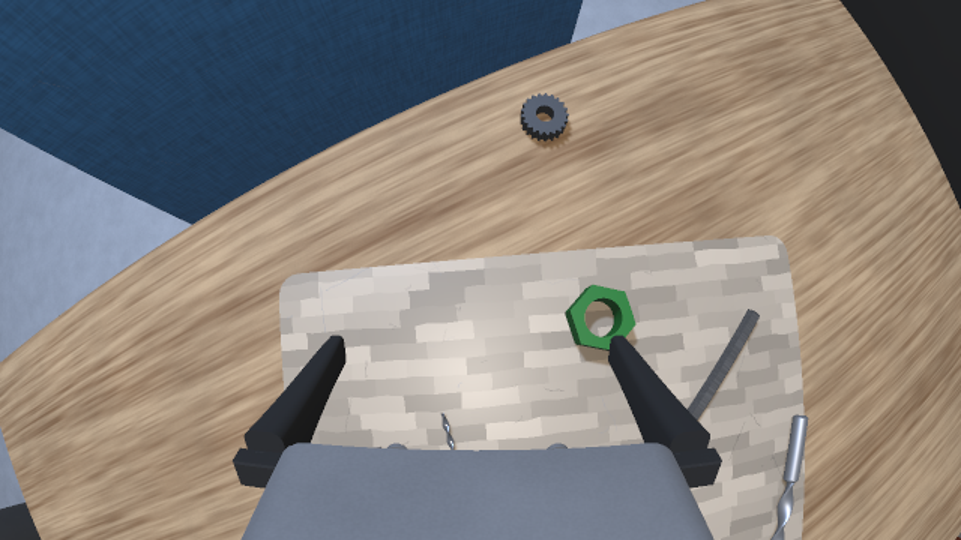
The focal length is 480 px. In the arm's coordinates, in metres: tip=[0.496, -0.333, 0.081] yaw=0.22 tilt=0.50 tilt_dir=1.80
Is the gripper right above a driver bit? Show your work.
Driver bit: at (724, 363)
Where the gripper would land: (477, 349)
Offset right in the image ≈ 0.142 m
Offset up in the image ≈ -0.011 m
Image right, in the arm's axes = (cos(yaw), sin(yaw)) = (cos(0.22), sin(0.22)) = (0.976, 0.218)
Image up, in the arm's axes = (-sin(yaw), cos(yaw)) = (-0.218, 0.976)
Move = offset right * image right + offset up * image up = 0.142 * (0.976, 0.218) + (-0.011) * (-0.218, 0.976) = (0.141, 0.020) m
Goal = tip + move = (0.496, -0.333) + (0.141, 0.020) = (0.637, -0.313) m
Length of the move = sqrt(0.141^2 + 0.020^2) = 0.142 m
Lined up (within 0.02 m)? 0.142 >= 0.02, so no
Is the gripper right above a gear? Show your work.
Gear: at (538, 125)
Where the gripper would land: (477, 349)
Offset right in the image ≈ 0.035 m
Offset up in the image ≈ 0.128 m
Image right, in the arm's axes = (cos(yaw), sin(yaw)) = (cos(0.22), sin(0.22)) = (0.976, 0.218)
Image up, in the arm's axes = (-sin(yaw), cos(yaw)) = (-0.218, 0.976)
Move = offset right * image right + offset up * image up = 0.035 * (0.976, 0.218) + 0.128 * (-0.218, 0.976) = (0.006, 0.133) m
Goal = tip + move = (0.496, -0.333) + (0.006, 0.133) = (0.502, -0.200) m
Length of the move = sqrt(0.006^2 + 0.133^2) = 0.133 m
Lined up (within 0.02 m)? 0.133 >= 0.02, so no
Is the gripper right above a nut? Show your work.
Nut: at (616, 308)
Where the gripper would land: (477, 349)
Offset right in the image ≈ 0.074 m
Offset up in the image ≈ 0.021 m
Image right, in the arm's axes = (cos(yaw), sin(yaw)) = (cos(0.22), sin(0.22)) = (0.976, 0.218)
Image up, in the arm's axes = (-sin(yaw), cos(yaw)) = (-0.218, 0.976)
Move = offset right * image right + offset up * image up = 0.074 * (0.976, 0.218) + 0.021 * (-0.218, 0.976) = (0.068, 0.037) m
Goal = tip + move = (0.496, -0.333) + (0.068, 0.037) = (0.564, -0.296) m
Length of the move = sqrt(0.068^2 + 0.037^2) = 0.077 m
Lined up (within 0.02 m)? 0.077 >= 0.02, so no
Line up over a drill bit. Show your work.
Drill bit: at (792, 471)
Where the gripper would land: (477, 349)
Offset right in the image ≈ 0.195 m
Offset up in the image ≈ -0.084 m
Image right, in the arm's axes = (cos(yaw), sin(yaw)) = (cos(0.22), sin(0.22)) = (0.976, 0.218)
Image up, in the arm's axes = (-sin(yaw), cos(yaw)) = (-0.218, 0.976)
Move = offset right * image right + offset up * image up = 0.195 * (0.976, 0.218) + (-0.084) * (-0.218, 0.976) = (0.209, -0.039) m
Goal = tip + move = (0.496, -0.333) + (0.209, -0.039) = (0.705, -0.372) m
Length of the move = sqrt(0.209^2 + (-0.039)^2) = 0.213 m
Already lined up (within 0.02 m)? 0.213 >= 0.02, so no
